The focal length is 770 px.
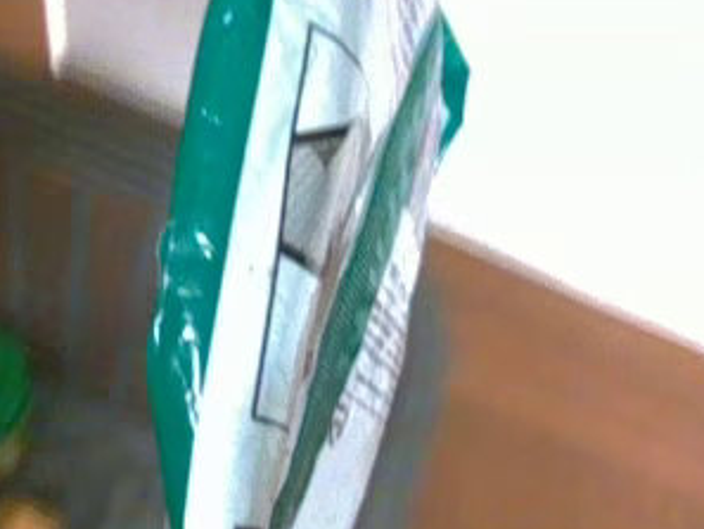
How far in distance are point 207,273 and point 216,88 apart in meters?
0.017

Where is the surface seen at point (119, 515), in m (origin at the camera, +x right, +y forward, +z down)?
(-0.145, 0.458, 0.158)

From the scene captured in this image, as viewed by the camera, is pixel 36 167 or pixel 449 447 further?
pixel 449 447

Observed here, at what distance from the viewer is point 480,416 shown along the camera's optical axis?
2.035 ft

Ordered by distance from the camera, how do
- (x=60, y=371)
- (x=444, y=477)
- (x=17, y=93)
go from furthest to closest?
(x=444, y=477) → (x=60, y=371) → (x=17, y=93)

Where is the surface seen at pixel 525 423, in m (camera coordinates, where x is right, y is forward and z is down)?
(0.134, 0.629, 0.126)

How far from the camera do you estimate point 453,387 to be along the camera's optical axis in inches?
24.73

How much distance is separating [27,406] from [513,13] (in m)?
0.407

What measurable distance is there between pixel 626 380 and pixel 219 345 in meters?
0.663

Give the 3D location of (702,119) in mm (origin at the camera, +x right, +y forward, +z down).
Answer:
(235, 575, -97)

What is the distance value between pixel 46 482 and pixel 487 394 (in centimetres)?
34.9

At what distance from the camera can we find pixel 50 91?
1.045 feet

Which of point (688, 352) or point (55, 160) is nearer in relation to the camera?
point (55, 160)

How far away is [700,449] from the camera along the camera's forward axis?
2.193 ft

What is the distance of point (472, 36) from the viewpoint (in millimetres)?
575

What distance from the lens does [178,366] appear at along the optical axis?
0.229ft

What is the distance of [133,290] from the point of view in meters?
0.382

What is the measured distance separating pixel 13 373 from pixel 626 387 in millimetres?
498

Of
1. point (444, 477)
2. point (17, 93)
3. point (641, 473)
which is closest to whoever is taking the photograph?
point (17, 93)

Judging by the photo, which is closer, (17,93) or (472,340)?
(17,93)

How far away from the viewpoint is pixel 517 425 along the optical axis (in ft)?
2.057

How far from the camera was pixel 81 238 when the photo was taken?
361 mm

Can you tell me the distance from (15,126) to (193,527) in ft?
0.965
